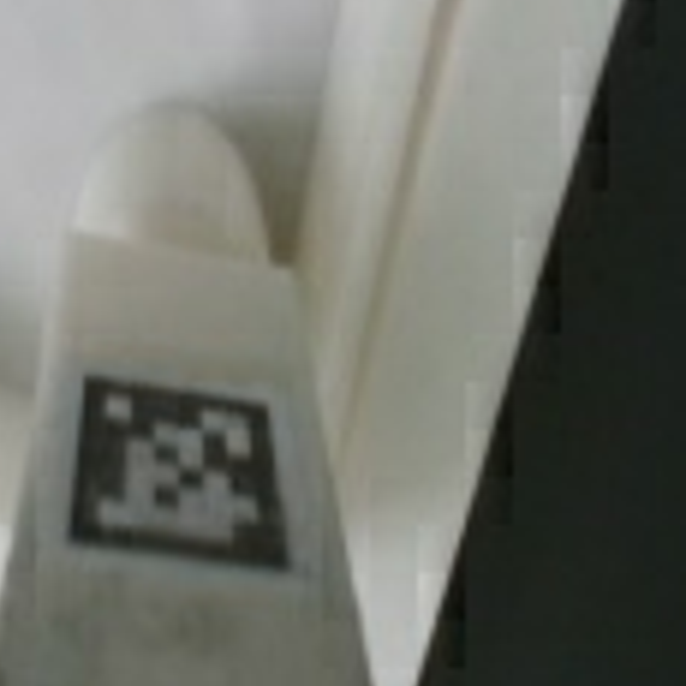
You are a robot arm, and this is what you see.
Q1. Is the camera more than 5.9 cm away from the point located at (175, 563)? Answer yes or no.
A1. yes

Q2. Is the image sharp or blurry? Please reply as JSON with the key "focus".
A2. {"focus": "blurry"}

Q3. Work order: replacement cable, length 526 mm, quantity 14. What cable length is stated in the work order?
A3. 526 mm

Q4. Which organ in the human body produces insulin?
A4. Insulin is produced by the pancreas.

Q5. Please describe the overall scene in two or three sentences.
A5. A pale, tapering part with a rounded tip rises from the lower left, bearing a square black-and-white marker on its face. Beside it, a pale ridged surface runs diagonally, and a very dark area fills the right side of the view. The upper left background is a plain, light surface.

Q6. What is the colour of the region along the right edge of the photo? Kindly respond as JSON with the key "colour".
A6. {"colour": "black"}

